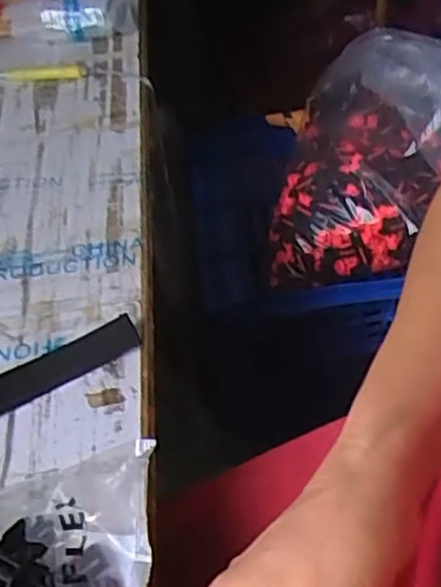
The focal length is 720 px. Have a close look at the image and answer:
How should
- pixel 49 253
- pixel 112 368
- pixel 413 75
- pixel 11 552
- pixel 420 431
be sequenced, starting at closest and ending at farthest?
1. pixel 420 431
2. pixel 11 552
3. pixel 112 368
4. pixel 49 253
5. pixel 413 75

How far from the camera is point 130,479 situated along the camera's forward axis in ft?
1.320

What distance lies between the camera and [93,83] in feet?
2.285

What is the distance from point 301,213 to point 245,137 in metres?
0.217

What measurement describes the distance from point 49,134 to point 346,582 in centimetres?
51.2

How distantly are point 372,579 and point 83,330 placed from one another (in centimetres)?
30.5

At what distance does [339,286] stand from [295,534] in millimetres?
482

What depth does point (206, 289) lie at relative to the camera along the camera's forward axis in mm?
730

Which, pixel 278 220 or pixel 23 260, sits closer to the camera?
pixel 23 260

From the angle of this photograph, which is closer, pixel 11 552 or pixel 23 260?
pixel 11 552

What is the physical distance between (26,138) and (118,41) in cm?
14.1

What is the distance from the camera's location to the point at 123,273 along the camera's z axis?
538 millimetres

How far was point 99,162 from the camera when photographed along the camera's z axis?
62.3cm

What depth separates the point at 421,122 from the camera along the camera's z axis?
2.196 feet

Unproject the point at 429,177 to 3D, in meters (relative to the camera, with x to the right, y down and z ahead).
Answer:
(0.202, -0.111, 0.693)

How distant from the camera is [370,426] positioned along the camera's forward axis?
11.47 inches

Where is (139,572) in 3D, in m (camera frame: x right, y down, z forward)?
(-0.044, 0.149, 0.375)

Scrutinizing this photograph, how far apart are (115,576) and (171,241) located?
1.357 feet

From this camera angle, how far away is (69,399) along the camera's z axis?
47.2cm

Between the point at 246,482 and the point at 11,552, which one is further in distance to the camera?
the point at 246,482

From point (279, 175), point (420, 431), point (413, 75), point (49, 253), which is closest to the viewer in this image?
point (420, 431)

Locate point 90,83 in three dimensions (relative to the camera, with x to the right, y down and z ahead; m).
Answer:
(-0.116, -0.189, 0.696)

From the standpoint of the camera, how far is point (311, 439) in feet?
1.592
